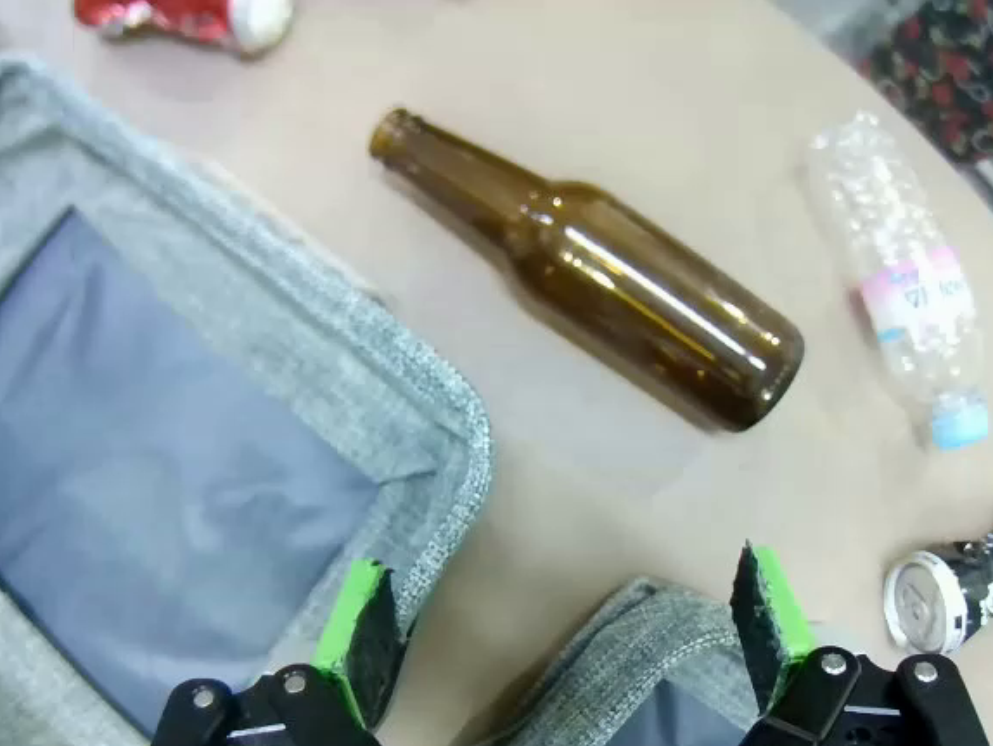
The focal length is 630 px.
**Question:** How much is the width of the brown bottle (cm)?
**Answer:** About 4.9 centimeters.

**Question:** Tell me the distance from the camera to the dark can. Answer in cm.
**Answer:** About 24.7 centimeters.

**Question:** What depth does the camera see the brown bottle at (cm)?
**Answer:** About 23.0 centimeters.

**Question:** Kindly provide the distance between the dark can at (986, 568) and the brown bottle at (595, 272). Answer in cm.
**Answer:** About 23.2 centimeters.

